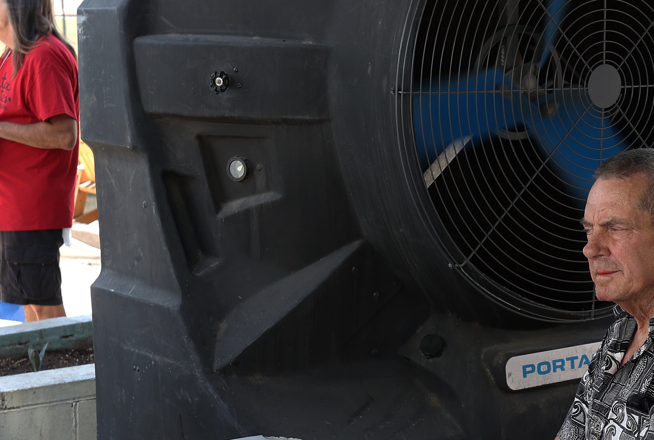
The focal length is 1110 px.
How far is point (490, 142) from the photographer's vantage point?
307cm

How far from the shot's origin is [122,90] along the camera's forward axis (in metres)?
3.23

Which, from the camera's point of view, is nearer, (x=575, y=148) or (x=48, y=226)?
(x=575, y=148)

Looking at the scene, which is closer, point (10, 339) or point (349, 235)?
point (349, 235)

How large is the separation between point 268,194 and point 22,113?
194 centimetres

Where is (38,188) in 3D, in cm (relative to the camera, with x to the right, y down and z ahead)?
(-121, -13, 480)

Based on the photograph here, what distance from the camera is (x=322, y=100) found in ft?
10.1

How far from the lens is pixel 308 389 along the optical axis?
324 cm

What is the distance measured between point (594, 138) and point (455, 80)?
47 cm

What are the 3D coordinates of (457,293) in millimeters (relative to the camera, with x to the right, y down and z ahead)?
(368, 207, 3101)

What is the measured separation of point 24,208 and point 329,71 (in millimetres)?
2201

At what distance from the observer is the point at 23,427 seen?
402 cm

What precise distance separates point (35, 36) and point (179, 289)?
1974mm

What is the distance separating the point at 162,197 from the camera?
323 centimetres

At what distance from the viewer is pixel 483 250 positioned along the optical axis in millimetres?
3084

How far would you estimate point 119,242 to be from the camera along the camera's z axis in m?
3.44

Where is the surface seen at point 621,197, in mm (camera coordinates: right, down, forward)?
(589, -45, 2182)

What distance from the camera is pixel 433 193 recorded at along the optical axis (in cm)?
304

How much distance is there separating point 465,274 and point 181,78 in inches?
37.8

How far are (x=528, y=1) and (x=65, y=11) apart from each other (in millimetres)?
13866

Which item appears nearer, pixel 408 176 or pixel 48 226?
pixel 408 176
